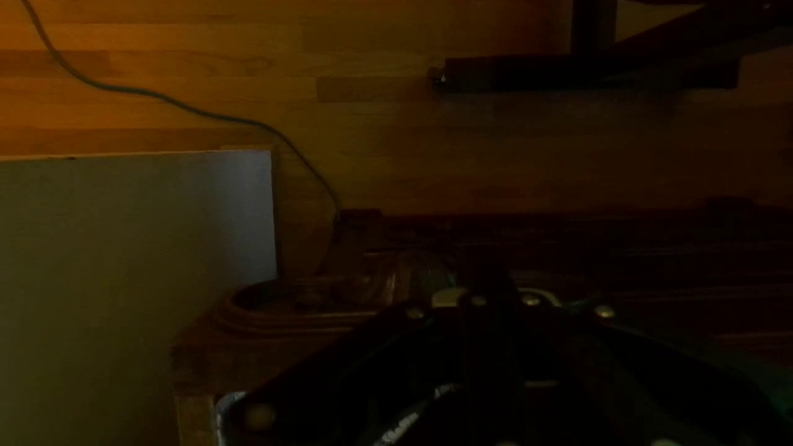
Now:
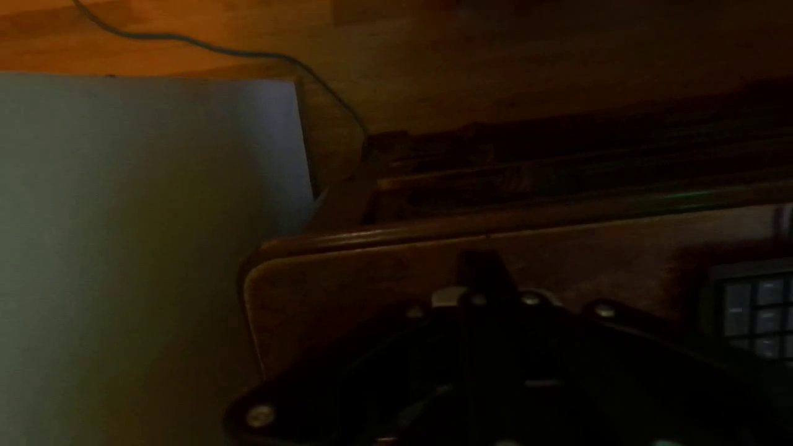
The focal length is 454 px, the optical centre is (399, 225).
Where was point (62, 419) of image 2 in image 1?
out of view
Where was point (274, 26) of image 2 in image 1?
[257, 95]
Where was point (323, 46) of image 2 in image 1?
[304, 119]
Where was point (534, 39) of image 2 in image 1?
[512, 136]
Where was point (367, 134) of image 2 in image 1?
[339, 208]
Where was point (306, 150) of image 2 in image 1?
[275, 219]
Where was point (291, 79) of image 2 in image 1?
[268, 148]
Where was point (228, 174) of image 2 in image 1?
[189, 253]
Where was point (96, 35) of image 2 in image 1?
[66, 82]
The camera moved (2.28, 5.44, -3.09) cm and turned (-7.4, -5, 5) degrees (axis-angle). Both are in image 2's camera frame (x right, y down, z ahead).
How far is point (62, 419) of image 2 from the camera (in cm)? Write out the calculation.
Same point in image 1: out of view, so can't triangulate
Estimated depth ≈ 34.1 cm
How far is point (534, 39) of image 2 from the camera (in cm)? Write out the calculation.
Same point in image 1: (512, 136)
Lens distortion: small
Without the rotation = (512, 136) rotated by (7.4, 5, -5) degrees = (549, 58)
Parallax in y = 58 − 39 = 19 px
Pixels from centre = 58 − 225 = -167 px
Depth = (focal length × move down − pixels from centre × move ahead) ÷ parallax = (454 × 5.44 − (-167) × (-3.09)) ÷ 19 = (2469.76 − 516.03) ÷ 19 = 1953.73 ÷ 19 = 102.8 cm
